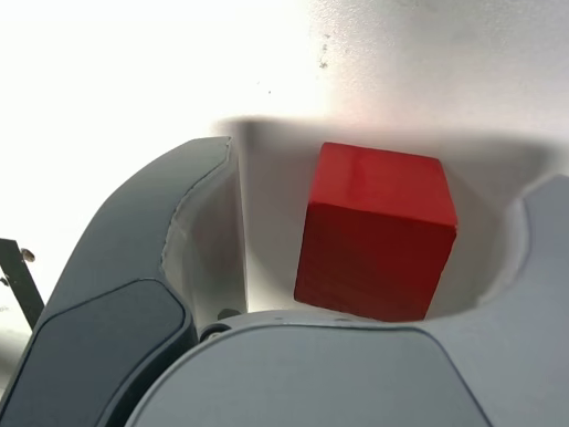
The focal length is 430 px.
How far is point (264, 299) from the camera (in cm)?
20.0
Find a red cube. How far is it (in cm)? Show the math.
Location: (381, 216)
Endpoints: (305, 223), (451, 245)
Apparent span = √((451 - 305)² + (245 - 223)²) = 148 px
True span ≈ 3.8 cm
Distance from the camera = focal length × true span / apparent span = 430 × 3.8 / 148 = 11.0 cm
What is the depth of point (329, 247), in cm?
11.9
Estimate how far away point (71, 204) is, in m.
0.205
